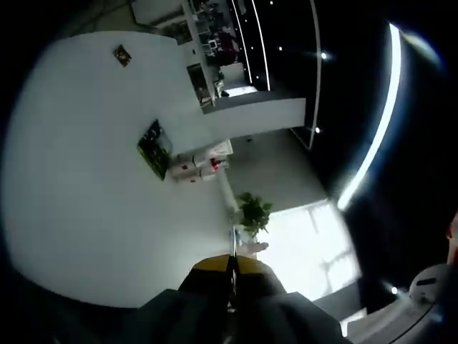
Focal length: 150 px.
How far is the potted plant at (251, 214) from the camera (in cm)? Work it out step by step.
True span ≈ 31.2 cm
Opposite edges: (248, 233), (256, 196)
Span in pixels = √((256 - 248)² + (233 - 196)²) = 38 px
Depth = focal length · true span / span in pixels = 150 · 31.2 / 38 = 123.2 cm
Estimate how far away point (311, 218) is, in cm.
245.1
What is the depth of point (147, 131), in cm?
30.9
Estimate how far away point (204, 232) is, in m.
0.58
